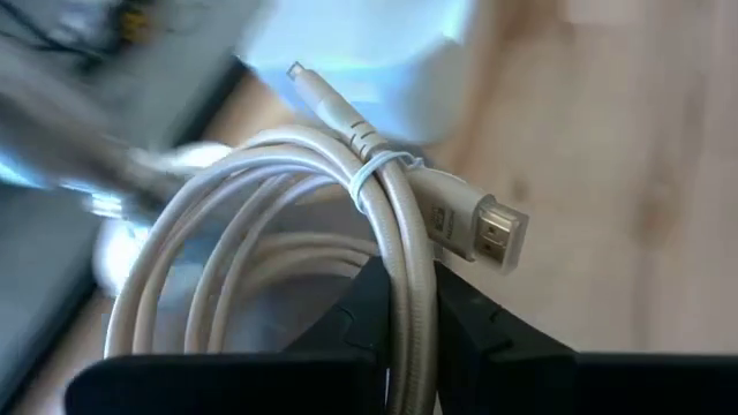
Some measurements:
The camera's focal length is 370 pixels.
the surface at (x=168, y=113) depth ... 1962mm.
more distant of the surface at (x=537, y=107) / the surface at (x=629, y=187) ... The surface at (x=537, y=107).
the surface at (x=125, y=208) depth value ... 215mm.
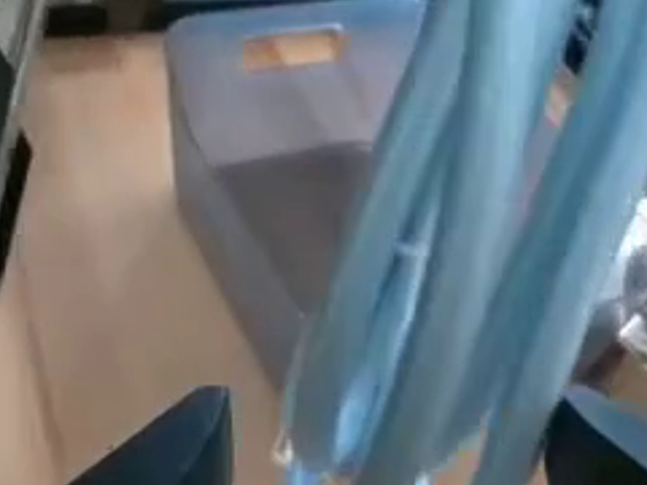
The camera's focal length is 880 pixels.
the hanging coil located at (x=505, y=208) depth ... 97mm.
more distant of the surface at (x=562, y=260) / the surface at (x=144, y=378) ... The surface at (x=144, y=378).
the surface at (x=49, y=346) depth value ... 345mm.
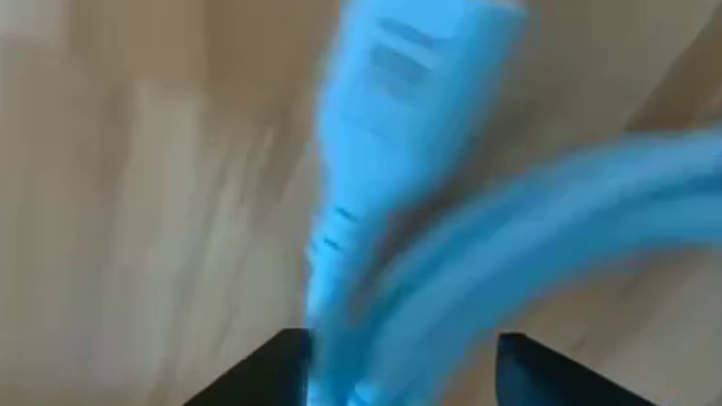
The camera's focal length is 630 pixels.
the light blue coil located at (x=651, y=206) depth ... 98mm.
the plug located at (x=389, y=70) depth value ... 84mm.
